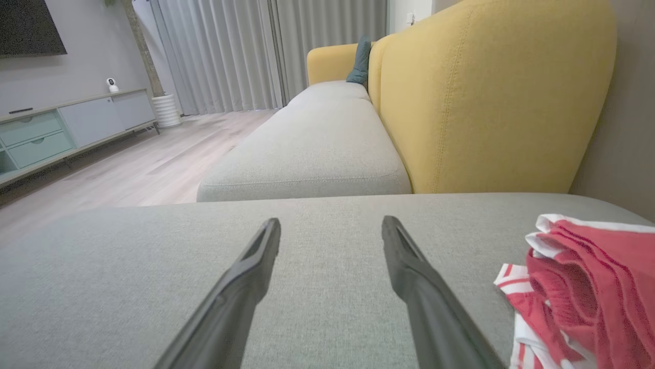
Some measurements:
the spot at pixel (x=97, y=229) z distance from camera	41.8 cm
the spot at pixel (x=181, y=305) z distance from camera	25.3 cm
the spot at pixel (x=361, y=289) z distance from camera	24.8 cm
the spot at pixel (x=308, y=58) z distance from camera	261.3 cm
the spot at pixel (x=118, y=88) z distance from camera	269.7 cm
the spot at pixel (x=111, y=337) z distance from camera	22.8 cm
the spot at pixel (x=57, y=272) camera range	31.9 cm
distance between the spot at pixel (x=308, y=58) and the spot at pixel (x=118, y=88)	212.9 cm
